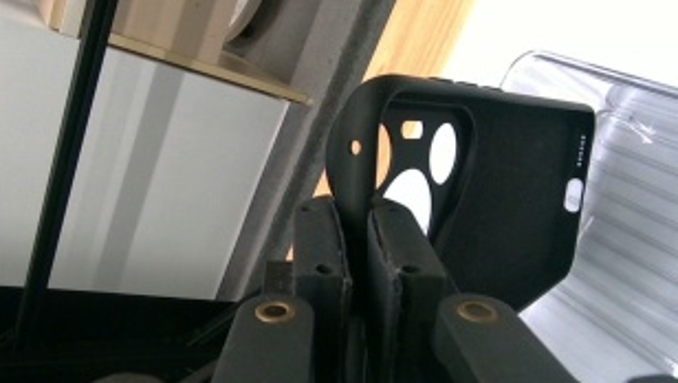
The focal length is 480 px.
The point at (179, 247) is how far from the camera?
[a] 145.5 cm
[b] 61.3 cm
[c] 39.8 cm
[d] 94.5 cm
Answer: a
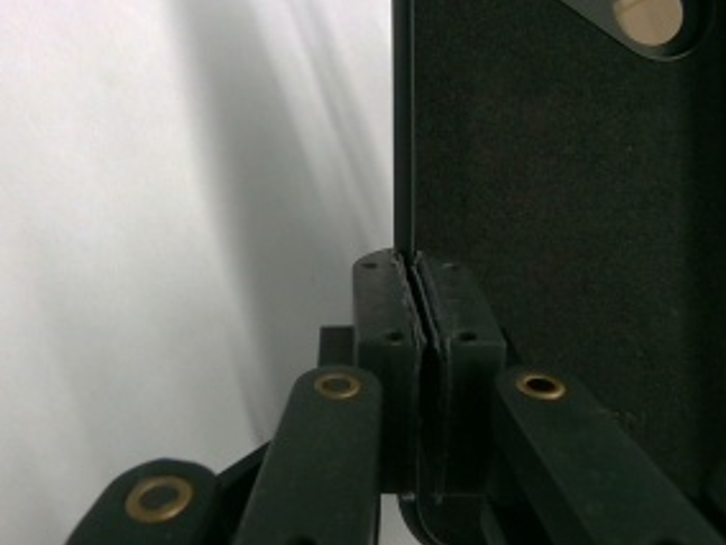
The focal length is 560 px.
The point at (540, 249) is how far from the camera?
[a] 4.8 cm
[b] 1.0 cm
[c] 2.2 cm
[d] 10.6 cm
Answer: d
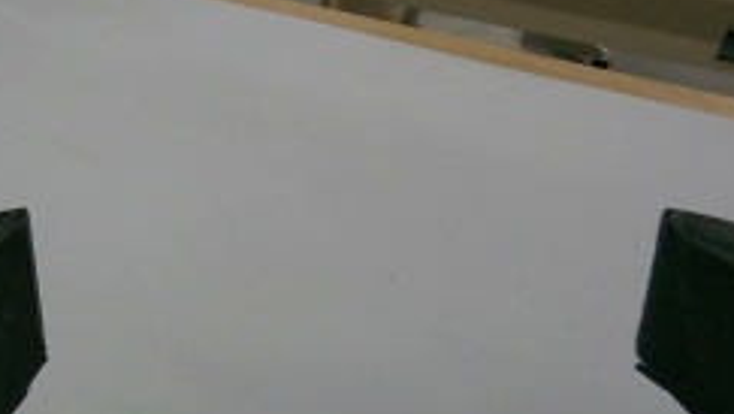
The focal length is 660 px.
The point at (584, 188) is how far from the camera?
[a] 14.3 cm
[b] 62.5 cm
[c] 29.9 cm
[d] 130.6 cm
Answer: c
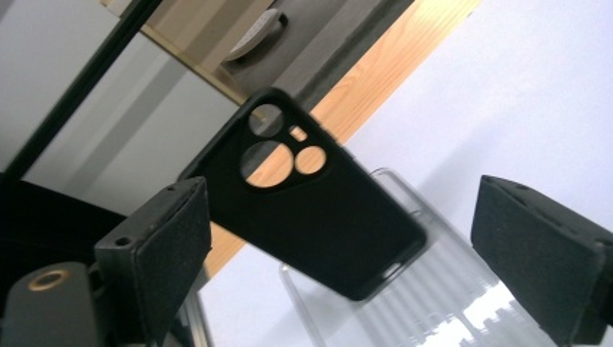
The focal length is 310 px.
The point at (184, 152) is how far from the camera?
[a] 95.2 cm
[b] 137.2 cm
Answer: b
